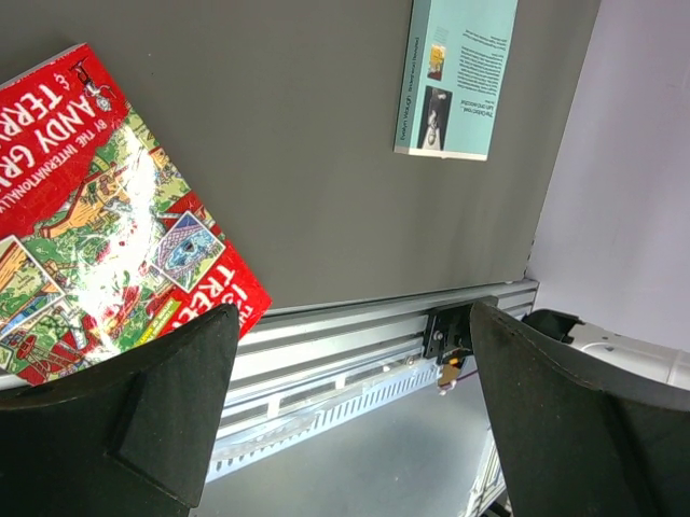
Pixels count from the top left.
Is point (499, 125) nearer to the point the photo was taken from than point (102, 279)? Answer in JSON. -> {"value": false}
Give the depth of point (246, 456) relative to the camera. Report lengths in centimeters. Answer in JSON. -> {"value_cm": 36.6}
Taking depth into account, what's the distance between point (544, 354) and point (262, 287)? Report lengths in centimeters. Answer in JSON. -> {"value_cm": 26.2}
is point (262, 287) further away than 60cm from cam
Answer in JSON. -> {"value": false}
